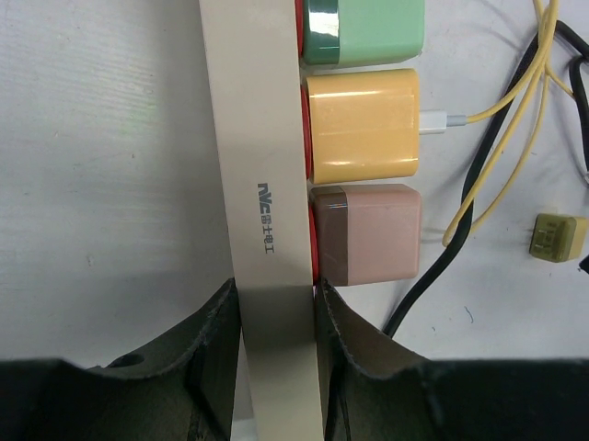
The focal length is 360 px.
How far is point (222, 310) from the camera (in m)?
0.107
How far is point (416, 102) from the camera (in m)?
0.134
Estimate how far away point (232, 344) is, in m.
0.117
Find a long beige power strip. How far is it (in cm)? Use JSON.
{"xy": [250, 34], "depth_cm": 10.7}
